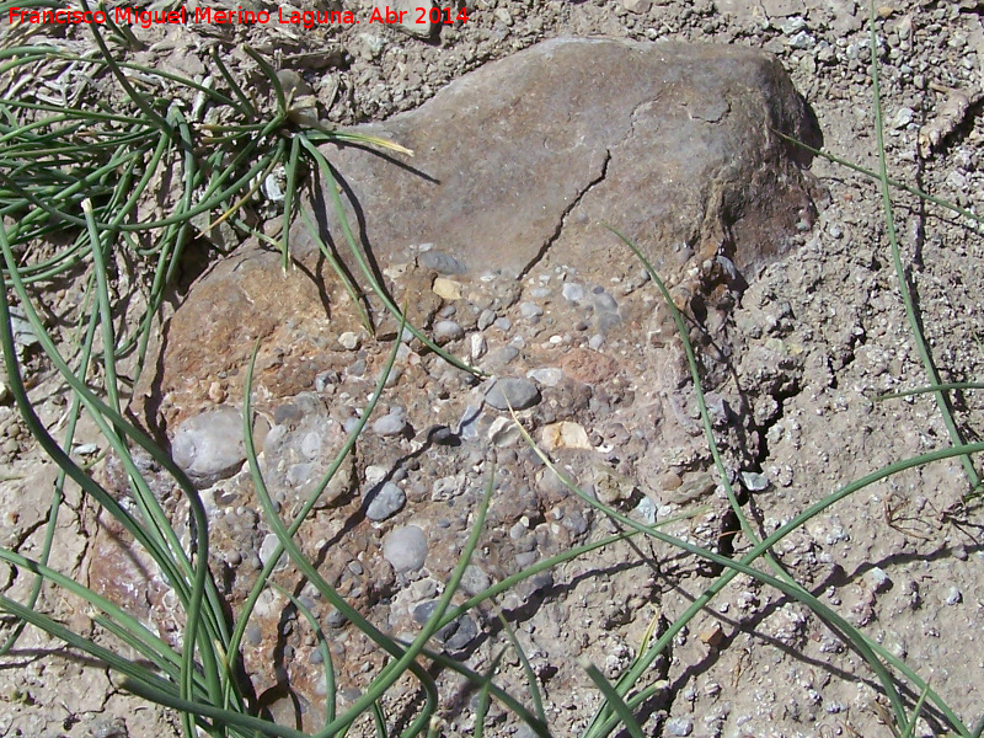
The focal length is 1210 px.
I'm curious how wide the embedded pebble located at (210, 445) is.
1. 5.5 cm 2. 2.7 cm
2

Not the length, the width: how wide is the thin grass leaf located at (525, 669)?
0.3 cm

